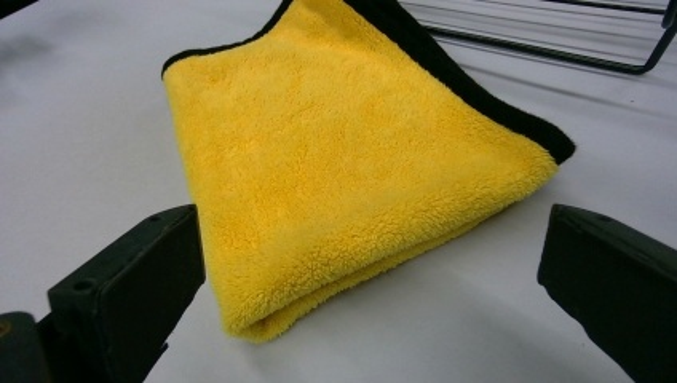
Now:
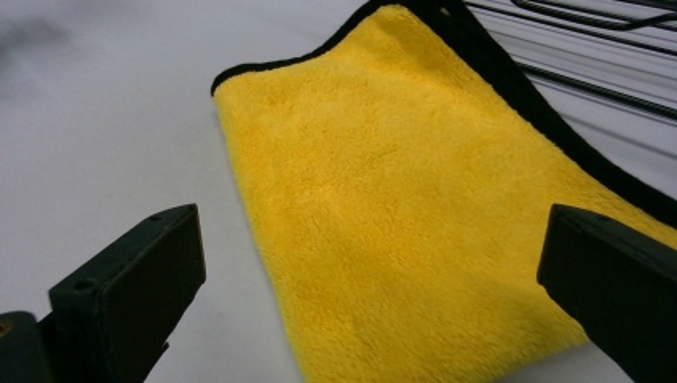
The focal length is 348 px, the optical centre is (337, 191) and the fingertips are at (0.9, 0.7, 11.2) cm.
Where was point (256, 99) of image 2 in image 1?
[199, 78]
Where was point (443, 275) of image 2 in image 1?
[335, 196]
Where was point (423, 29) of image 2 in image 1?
[337, 2]
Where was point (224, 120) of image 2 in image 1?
[170, 98]
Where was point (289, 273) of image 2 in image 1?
[210, 210]
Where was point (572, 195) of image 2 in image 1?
[456, 125]
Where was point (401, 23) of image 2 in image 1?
out of view
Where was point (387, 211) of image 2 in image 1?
[298, 154]
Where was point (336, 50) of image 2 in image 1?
[272, 32]
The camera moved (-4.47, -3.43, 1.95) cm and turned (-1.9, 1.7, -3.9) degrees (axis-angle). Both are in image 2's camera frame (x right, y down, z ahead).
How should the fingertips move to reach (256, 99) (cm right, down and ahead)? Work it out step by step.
Match in image 1: (199, 78)
Lens distortion: small
Without the rotation = (199, 78) rotated by (1.9, -1.7, 3.9) degrees = (194, 54)
Shift in x = 194 − 256 = -62 px
Pixels from centre = 194 − 337 = -143 px
Depth = (focal length × move right − pixels from centre × move ahead) ÷ shift = (348 × (-4.47) − (-143) × 1.95) ÷ (-62) = (-1555.56 − (-278.85)) ÷ (-62) = -1276.71 ÷ (-62) = 20.6 cm
Right of the camera = (x − centre x) × depth ÷ focal length = (256 − 337) × 20.6 ÷ 348 = -4.8 cm
Down from the camera = (y − centre y) × depth ÷ focal length = (99 − 191) × 20.6 ÷ 348 = -5.4 cm
Offset = (right, down, depth) − fingertips = (-4.8, -5.4, 20.6) − (0.9, 0.7, 11.2) = (-5.7, -6.1, 9.4) cm
If I closed now, would that point be between the fingertips? no
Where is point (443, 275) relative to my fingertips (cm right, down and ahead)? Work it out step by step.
Match in image 1: (335, 196)
Lens distortion: small
Without the rotation = (335, 196) rotated by (1.9, -1.7, 3.9) degrees = (325, 184)
Shift in x = 325 − 443 = -118 px
Pixels from centre = 325 − 337 = -12 px
Depth = (focal length × move right − pixels from centre × move ahead) ÷ shift = (348 × (-4.47) − (-12) × 1.95) ÷ (-118) = (-1555.56 − (-23.4)) ÷ (-118) = -1532.16 ÷ (-118) = 13.0 cm
Right of the camera = (x − centre x) × depth ÷ focal length = (443 − 337) × 13.0 ÷ 348 = 4.0 cm
Down from the camera = (y − centre y) × depth ÷ focal length = (275 − 191) × 13.0 ÷ 348 = 3.1 cm
Offset = (right, down, depth) − fingertips = (4.0, 3.1, 13.0) − (0.9, 0.7, 11.2) = (3.1, 2.4, 1.8) cm
If I closed now, would that point be between the fingertips? no
